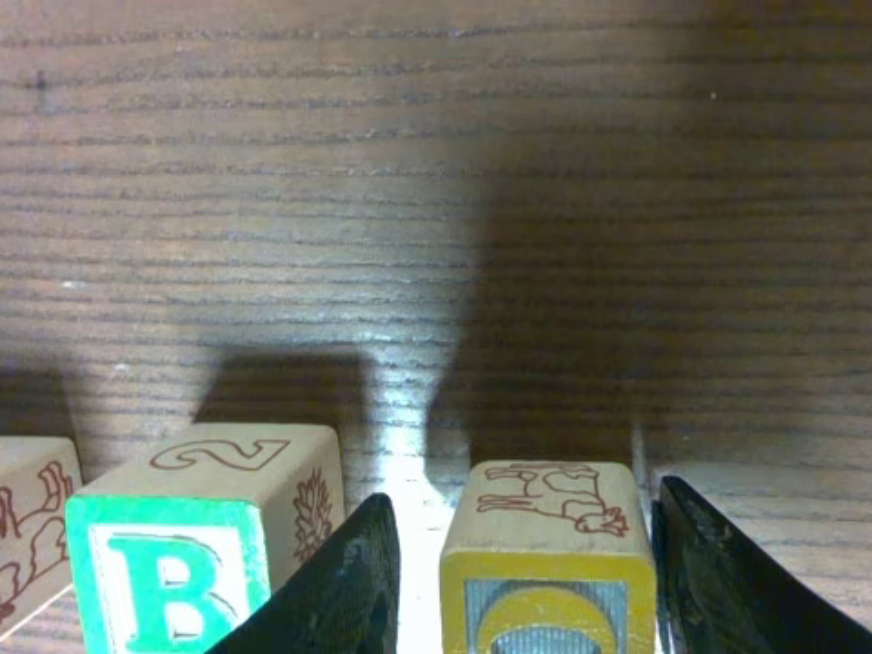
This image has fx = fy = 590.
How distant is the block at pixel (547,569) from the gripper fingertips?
about 17 millimeters
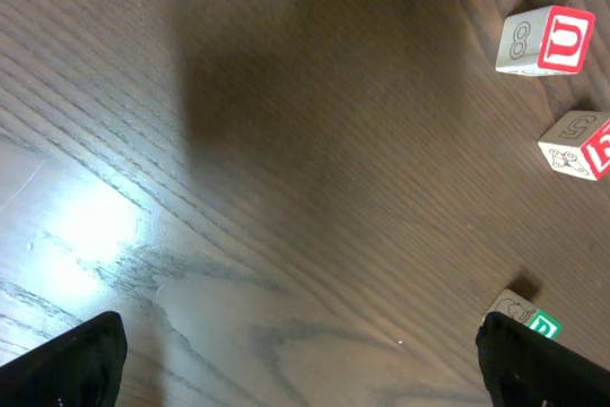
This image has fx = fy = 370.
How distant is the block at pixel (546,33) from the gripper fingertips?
about 201 millimeters
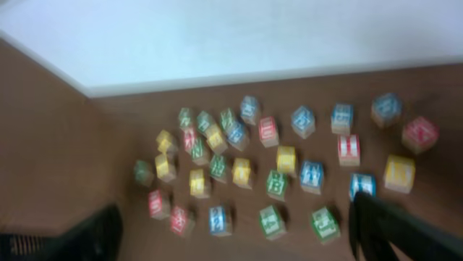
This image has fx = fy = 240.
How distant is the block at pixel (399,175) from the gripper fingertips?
about 320 millimeters
